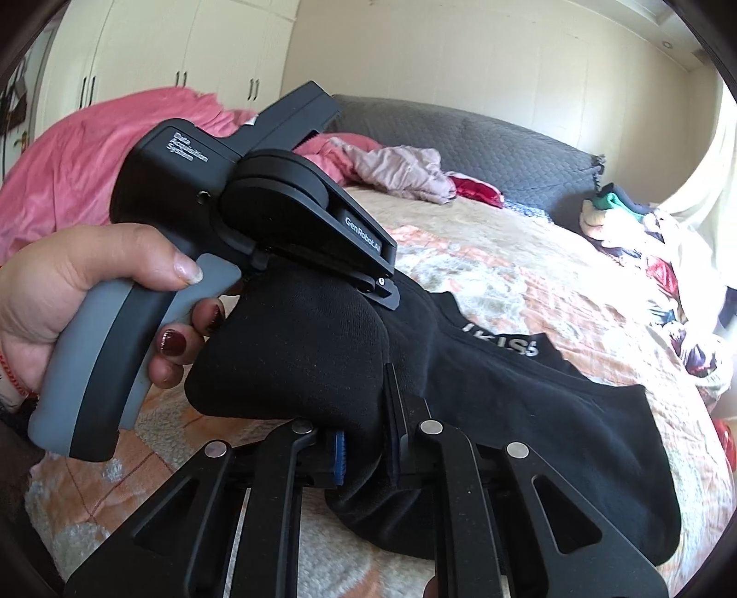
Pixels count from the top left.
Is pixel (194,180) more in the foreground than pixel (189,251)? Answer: Yes.
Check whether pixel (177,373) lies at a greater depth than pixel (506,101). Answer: No.
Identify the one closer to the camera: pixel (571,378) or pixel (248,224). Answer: Pixel (248,224).
